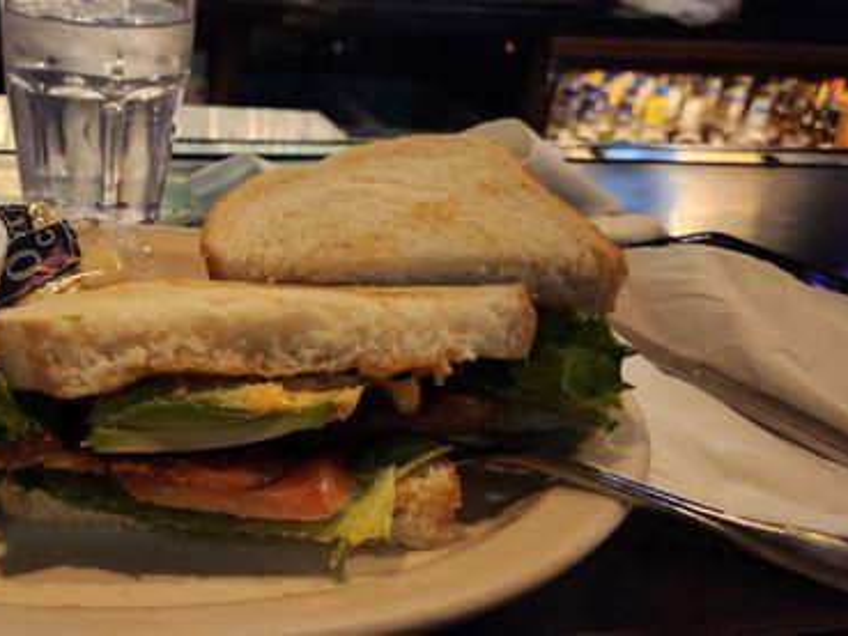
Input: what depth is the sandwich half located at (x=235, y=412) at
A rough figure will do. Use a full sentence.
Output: Measured from the camera, the sandwich half located at (x=235, y=412) is 35 cm away.
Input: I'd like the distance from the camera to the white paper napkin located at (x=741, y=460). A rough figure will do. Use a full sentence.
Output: In this image, the depth of the white paper napkin located at (x=741, y=460) is roughly 40 cm.
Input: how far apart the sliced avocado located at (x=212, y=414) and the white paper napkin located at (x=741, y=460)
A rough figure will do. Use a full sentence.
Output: The actual distance between the sliced avocado located at (x=212, y=414) and the white paper napkin located at (x=741, y=460) is close to 14 cm.
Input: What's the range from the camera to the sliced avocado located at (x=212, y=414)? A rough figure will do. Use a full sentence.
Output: The depth of the sliced avocado located at (x=212, y=414) is 35 cm.
